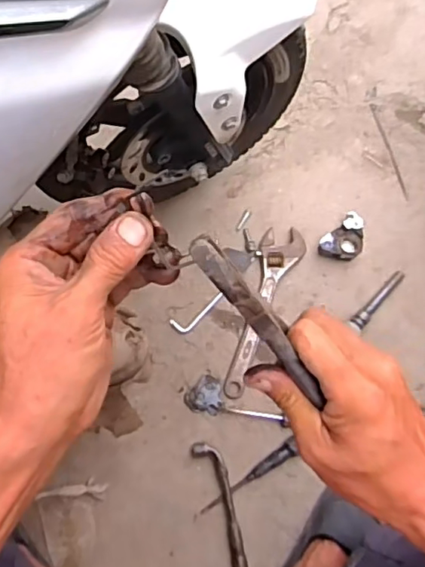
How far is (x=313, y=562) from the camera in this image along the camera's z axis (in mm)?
734

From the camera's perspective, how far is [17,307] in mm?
273

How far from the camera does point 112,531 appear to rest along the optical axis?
771 millimetres

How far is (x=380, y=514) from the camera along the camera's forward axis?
0.35 metres

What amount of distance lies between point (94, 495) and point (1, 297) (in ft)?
1.90

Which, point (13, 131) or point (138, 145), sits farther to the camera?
point (138, 145)

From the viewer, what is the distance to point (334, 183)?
3.218 ft

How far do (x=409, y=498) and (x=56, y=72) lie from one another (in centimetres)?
32.6

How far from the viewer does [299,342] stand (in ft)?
1.11

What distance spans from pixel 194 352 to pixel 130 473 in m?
0.20

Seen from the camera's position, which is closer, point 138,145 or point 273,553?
point 138,145

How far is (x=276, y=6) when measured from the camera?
57.9 centimetres

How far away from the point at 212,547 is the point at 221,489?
0.08 m

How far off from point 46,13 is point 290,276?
2.230 feet

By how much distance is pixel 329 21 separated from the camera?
108.9 centimetres

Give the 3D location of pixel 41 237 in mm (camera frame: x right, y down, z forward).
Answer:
(-95, -26, 297)

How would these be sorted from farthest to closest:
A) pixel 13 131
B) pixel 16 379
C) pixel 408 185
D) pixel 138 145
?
1. pixel 408 185
2. pixel 138 145
3. pixel 13 131
4. pixel 16 379

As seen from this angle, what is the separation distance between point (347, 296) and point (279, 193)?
0.680ft

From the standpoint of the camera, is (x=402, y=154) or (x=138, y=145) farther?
(x=402, y=154)

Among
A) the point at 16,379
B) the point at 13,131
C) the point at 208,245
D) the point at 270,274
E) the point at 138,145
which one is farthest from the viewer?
the point at 270,274

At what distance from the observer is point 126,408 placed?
663 mm

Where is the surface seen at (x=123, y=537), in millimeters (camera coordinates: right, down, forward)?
(-126, 351, 771)

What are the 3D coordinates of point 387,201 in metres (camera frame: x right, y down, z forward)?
(0.298, -0.143, 0.989)
